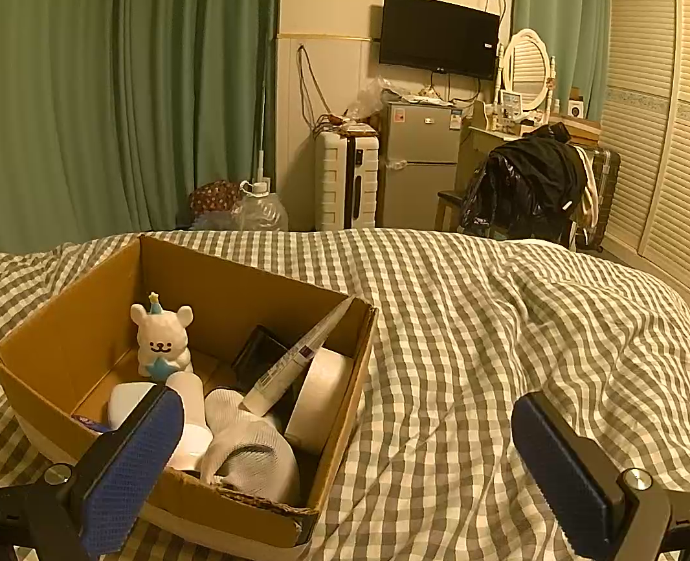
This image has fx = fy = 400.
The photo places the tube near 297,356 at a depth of 1 ft.
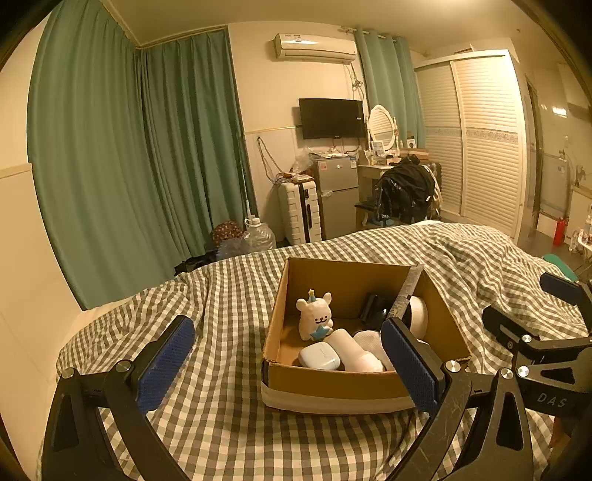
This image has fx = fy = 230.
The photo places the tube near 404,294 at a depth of 1 ft.
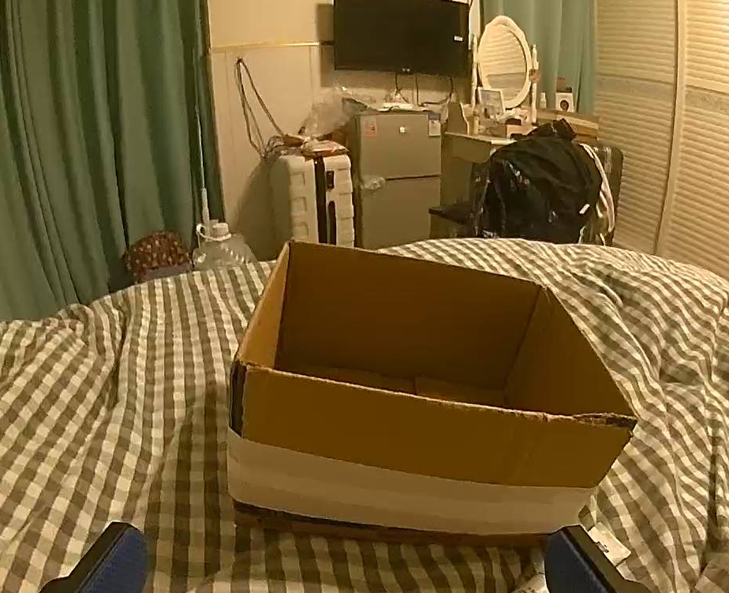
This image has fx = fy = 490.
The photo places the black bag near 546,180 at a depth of 5 ft.
